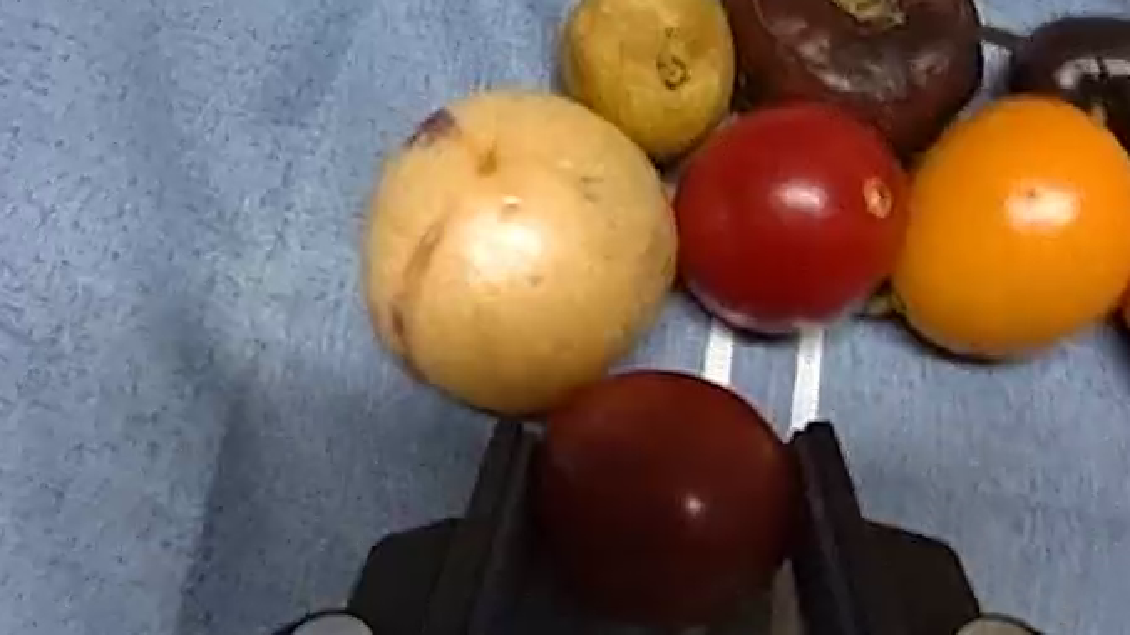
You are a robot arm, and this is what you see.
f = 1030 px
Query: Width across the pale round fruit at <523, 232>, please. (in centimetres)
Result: Looks like 3.8 cm.
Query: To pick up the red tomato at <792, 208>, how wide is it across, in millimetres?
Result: About 30 mm, judging by the image.
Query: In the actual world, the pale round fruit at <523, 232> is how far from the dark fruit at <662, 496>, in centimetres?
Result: The distance is about 3.4 cm.
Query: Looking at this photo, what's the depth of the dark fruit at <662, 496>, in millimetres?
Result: 105 mm from the camera.
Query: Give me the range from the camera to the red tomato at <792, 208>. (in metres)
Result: Roughly 0.127 m.
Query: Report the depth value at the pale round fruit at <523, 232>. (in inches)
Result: The camera is 4.7 in from the pale round fruit at <523, 232>.
